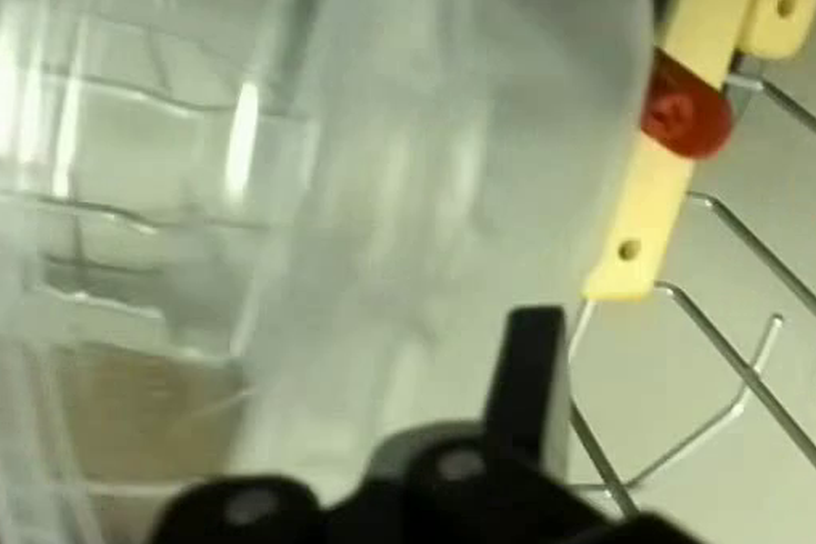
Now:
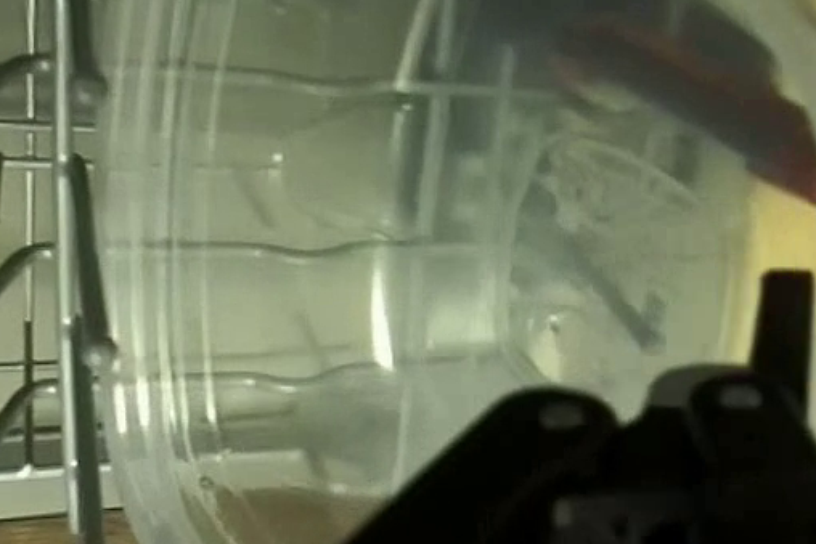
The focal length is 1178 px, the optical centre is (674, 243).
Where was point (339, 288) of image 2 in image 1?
[214, 147]
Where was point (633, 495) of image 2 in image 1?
on the gripper
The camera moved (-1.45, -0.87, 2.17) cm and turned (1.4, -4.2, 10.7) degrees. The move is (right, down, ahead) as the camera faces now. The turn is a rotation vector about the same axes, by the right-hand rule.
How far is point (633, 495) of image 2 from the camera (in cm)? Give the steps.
Same point in image 1: it moves with the camera, so can't triangulate
Depth ≈ 10.9 cm
